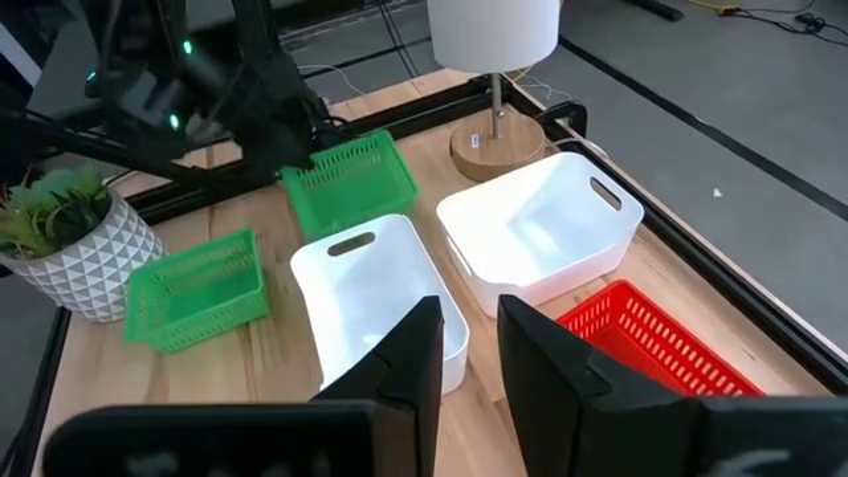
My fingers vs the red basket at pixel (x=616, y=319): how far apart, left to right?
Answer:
7.0 in right
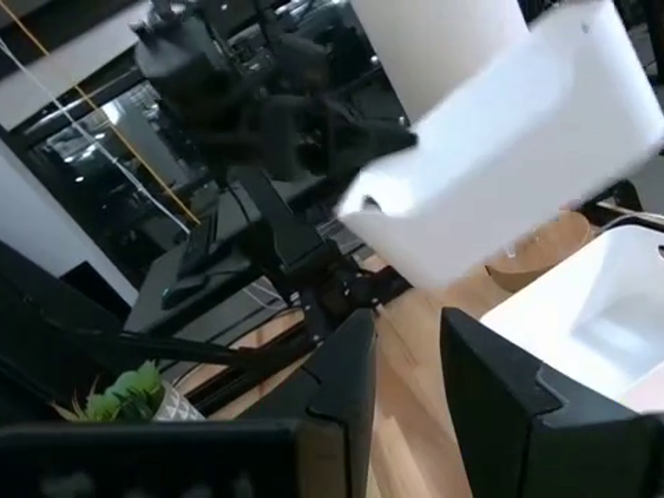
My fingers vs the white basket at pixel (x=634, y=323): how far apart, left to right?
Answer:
10.0 in right
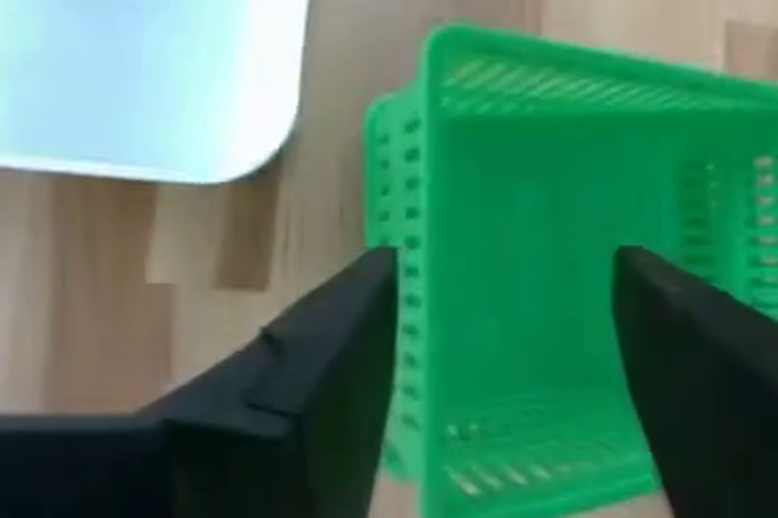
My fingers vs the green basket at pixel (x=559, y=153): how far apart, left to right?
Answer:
1.3 in right
